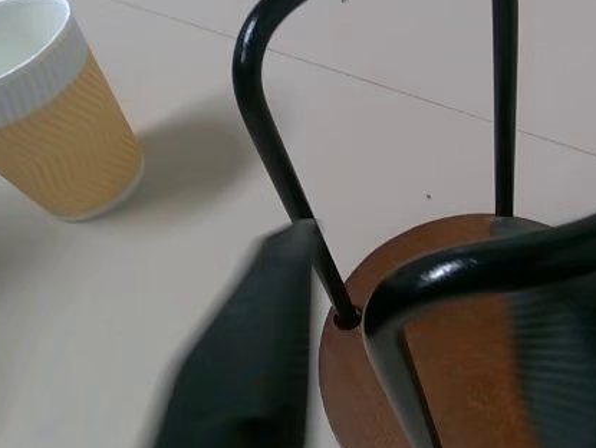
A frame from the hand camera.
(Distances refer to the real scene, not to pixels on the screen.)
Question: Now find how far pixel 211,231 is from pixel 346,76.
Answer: 10.9 centimetres

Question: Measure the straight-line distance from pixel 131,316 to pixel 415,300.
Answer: 19.0 centimetres

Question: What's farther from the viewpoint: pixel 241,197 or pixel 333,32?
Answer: pixel 333,32

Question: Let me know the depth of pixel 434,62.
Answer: 28.0 centimetres

